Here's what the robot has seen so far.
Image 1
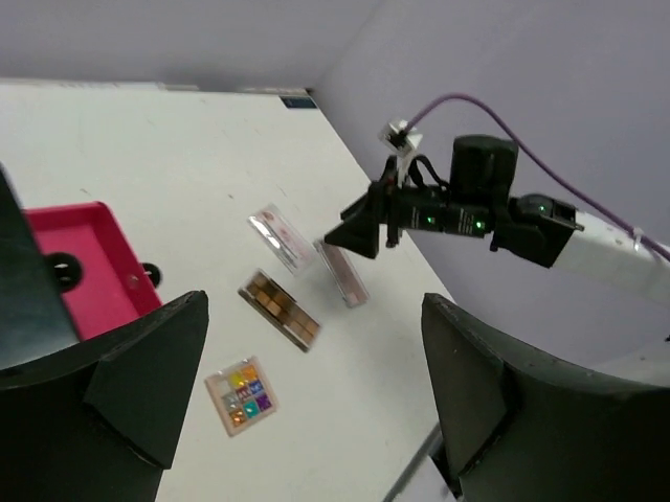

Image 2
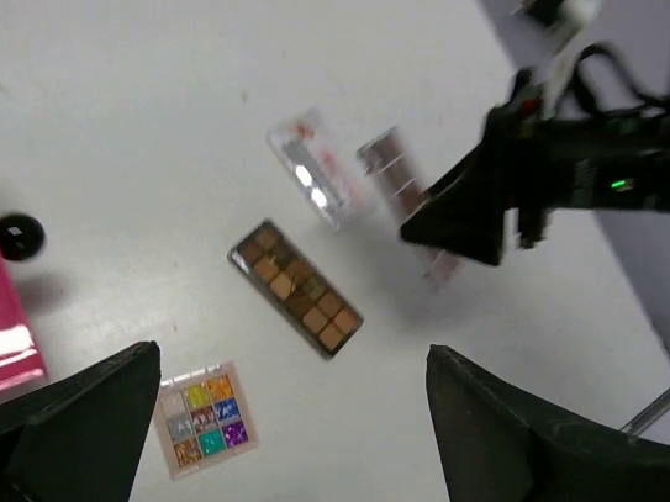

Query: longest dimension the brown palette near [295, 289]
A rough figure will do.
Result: 130 millimetres.
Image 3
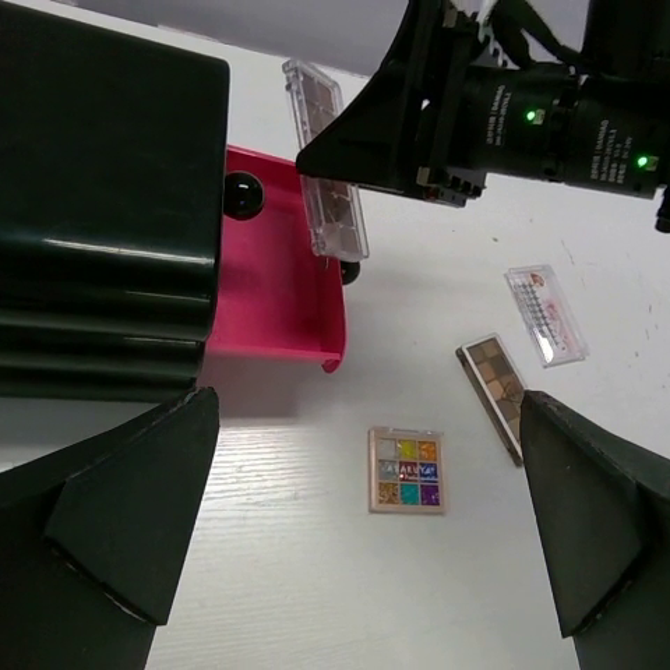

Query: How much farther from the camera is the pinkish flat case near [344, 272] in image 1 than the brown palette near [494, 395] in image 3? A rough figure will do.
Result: 171 millimetres.
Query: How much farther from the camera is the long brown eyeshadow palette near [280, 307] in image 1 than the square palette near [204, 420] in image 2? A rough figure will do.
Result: 211 millimetres.
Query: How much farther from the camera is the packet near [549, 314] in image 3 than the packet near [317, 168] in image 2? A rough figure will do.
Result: 147 millimetres.
